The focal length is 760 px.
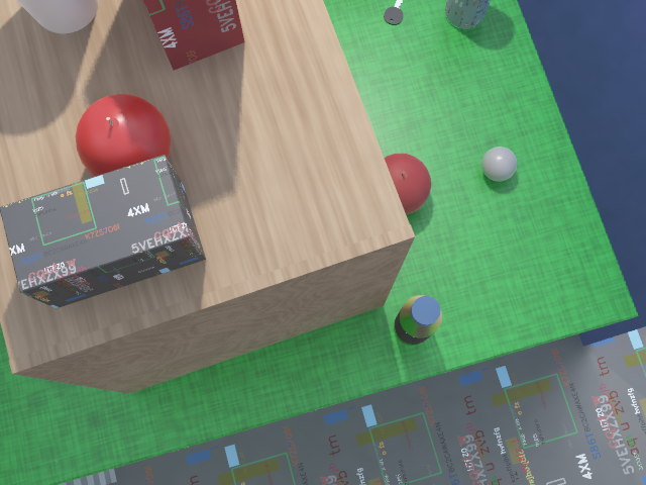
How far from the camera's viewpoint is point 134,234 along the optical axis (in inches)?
20.33

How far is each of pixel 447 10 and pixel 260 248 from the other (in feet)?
1.815

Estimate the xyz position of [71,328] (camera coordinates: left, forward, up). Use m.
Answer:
(0.190, 0.573, -0.065)

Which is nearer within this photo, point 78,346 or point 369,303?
point 78,346

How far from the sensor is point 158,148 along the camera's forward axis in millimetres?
559

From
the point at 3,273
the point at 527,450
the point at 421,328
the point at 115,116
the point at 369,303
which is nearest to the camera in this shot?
the point at 115,116

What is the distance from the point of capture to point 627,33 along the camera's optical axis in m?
1.104

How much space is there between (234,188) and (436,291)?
400mm

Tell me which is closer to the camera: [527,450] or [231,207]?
[231,207]

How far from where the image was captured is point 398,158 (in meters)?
0.899

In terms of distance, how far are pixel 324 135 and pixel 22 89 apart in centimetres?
25.0

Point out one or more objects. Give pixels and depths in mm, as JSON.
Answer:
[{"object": "bottle", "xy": [417, 320], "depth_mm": 781}, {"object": "box", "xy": [101, 233], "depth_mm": 517}, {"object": "key", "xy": [394, 14], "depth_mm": 1010}, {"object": "ball", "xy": [499, 164], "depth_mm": 919}]

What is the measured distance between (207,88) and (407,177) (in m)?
0.333

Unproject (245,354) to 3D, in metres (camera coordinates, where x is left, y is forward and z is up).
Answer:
(0.092, 0.908, -0.134)

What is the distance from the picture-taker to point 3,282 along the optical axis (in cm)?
58.2

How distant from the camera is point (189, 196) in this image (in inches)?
23.52

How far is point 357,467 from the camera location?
1566 millimetres

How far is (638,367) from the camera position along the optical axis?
5.285ft
